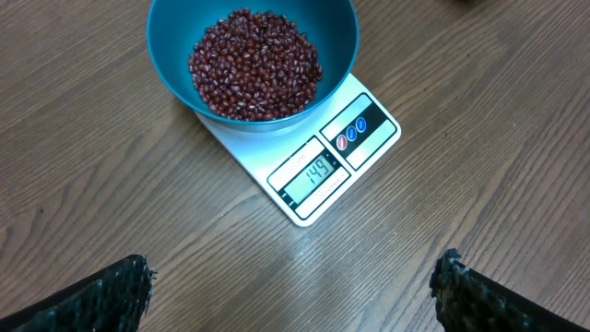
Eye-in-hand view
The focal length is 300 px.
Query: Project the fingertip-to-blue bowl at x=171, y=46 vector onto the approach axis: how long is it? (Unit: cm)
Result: 20.3
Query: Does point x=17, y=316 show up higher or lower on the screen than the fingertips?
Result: lower
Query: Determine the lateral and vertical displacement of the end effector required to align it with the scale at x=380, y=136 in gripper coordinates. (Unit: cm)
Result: 8.8 right; 3.7 down
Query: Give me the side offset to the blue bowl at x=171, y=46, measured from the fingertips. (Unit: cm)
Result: 10.7 left
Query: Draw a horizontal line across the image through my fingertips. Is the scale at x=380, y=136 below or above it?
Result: above
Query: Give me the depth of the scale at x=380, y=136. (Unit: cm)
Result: 31.3
